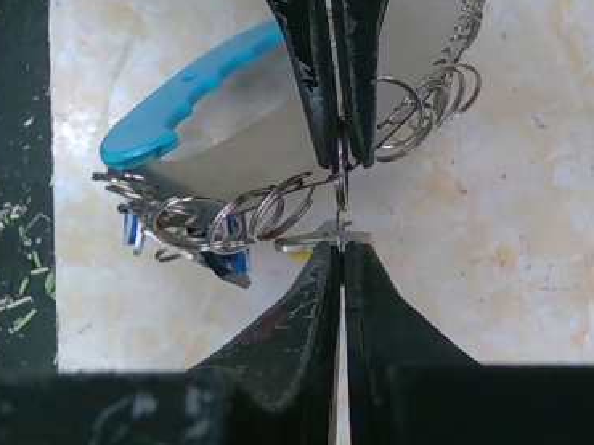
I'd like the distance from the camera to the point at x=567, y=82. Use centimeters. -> 31 centimeters
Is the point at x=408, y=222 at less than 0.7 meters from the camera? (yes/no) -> Yes
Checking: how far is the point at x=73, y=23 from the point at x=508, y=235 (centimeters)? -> 23 centimeters
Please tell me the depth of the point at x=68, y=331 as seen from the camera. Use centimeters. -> 29 centimeters
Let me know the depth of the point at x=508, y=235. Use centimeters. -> 31 centimeters
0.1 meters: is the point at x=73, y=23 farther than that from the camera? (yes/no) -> Yes
